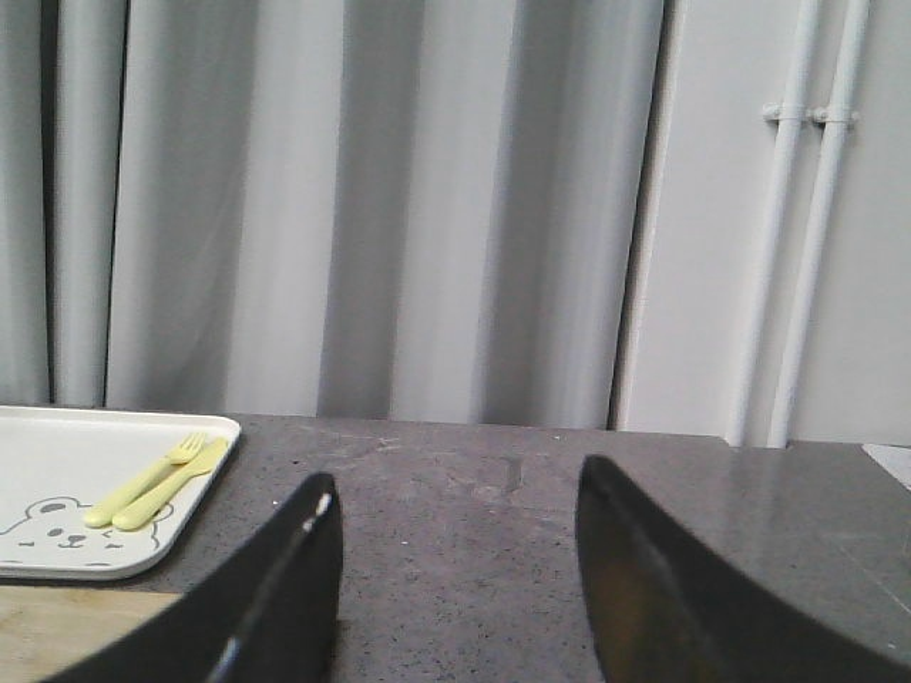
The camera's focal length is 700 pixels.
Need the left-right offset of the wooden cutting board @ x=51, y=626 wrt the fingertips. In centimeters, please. 22.1 cm left
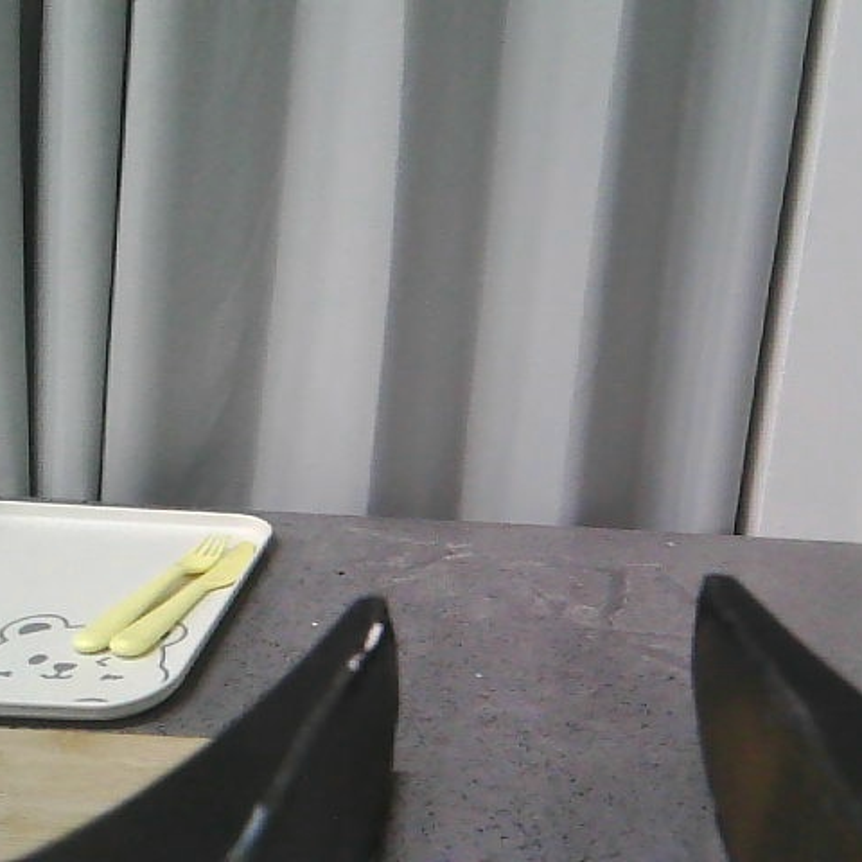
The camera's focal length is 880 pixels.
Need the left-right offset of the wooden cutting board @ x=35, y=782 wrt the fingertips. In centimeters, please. 21.9 cm left
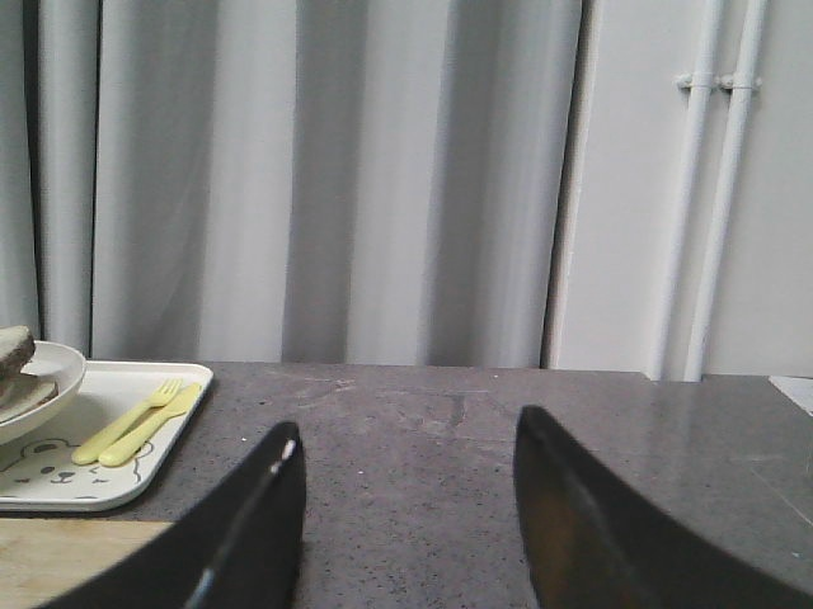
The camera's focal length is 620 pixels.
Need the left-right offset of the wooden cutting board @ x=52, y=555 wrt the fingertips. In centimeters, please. 21.7 cm left
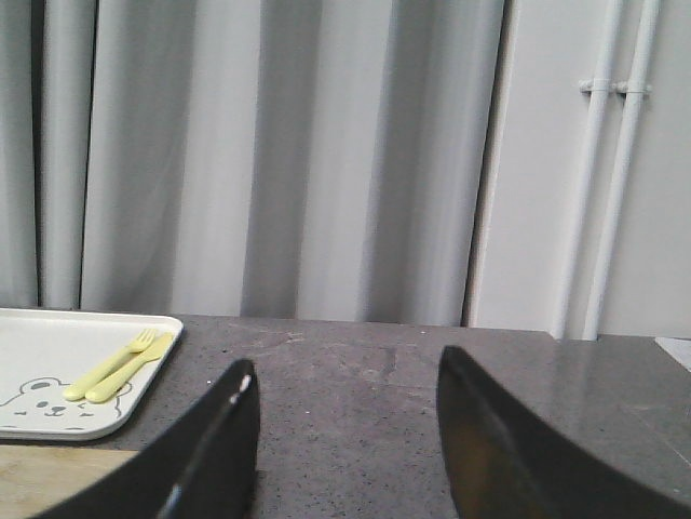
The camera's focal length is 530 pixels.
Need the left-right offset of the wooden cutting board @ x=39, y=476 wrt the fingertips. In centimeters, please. 22.1 cm left
